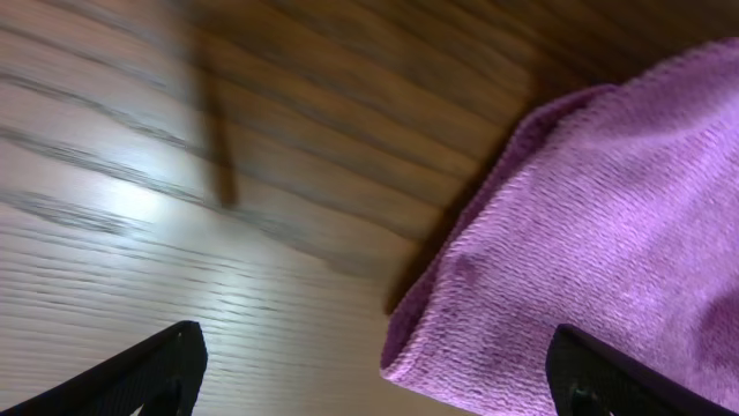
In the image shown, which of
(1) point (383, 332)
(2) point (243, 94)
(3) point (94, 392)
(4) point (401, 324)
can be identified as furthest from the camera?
(1) point (383, 332)

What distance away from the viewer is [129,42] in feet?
0.299

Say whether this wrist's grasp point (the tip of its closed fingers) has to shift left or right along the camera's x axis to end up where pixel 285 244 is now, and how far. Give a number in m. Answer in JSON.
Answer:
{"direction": "left", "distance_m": 0.028}

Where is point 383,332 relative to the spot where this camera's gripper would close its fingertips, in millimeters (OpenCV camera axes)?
(6, 17, 59)

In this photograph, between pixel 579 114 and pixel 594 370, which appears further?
pixel 579 114

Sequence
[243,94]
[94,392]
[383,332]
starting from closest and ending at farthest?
[94,392]
[243,94]
[383,332]

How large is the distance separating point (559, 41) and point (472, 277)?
0.078 meters

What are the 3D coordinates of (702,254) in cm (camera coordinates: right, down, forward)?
(12.8, 1.8, 14.3)

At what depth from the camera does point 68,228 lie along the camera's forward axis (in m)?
0.108

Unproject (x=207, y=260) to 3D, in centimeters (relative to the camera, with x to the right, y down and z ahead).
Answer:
(-5.4, 1.7, 12.2)

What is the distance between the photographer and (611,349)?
7.7 centimetres

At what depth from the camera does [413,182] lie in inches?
4.95

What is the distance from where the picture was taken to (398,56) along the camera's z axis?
0.106 meters

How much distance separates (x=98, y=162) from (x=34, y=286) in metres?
0.047

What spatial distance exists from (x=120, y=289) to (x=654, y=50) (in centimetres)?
19.2

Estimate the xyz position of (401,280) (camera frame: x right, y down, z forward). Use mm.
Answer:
(11, 27, 144)

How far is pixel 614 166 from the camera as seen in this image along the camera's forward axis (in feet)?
0.389

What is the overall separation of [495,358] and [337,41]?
0.110 metres

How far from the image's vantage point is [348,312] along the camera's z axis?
0.145 m

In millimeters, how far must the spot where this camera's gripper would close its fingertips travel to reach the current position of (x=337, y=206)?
46

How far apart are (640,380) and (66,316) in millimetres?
156

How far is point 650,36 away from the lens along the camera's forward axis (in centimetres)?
12.1

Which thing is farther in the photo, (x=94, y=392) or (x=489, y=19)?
(x=489, y=19)

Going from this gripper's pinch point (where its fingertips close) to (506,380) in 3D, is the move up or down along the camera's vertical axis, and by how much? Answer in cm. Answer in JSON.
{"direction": "down", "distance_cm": 2.5}

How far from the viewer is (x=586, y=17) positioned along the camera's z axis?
0.372 feet

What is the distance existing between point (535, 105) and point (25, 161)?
148 mm

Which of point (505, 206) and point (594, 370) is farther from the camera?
point (505, 206)
